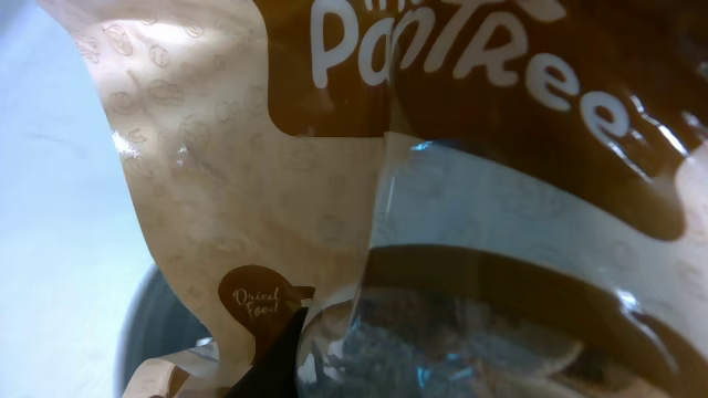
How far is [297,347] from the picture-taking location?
3.04 inches

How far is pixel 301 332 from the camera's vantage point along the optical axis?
81mm

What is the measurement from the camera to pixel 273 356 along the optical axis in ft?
0.223

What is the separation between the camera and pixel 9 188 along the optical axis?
0.336m
